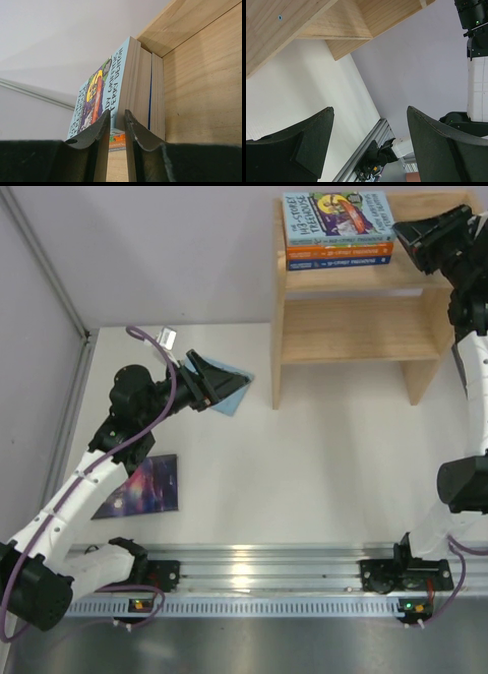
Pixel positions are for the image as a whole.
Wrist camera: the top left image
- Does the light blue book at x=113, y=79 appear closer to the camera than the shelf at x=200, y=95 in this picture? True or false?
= false
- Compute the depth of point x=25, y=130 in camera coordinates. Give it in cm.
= 78.8
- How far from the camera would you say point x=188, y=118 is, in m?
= 0.152
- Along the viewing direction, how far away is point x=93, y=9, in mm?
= 339
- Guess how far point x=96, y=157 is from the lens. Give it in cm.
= 6.2
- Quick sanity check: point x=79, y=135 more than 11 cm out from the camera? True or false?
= false
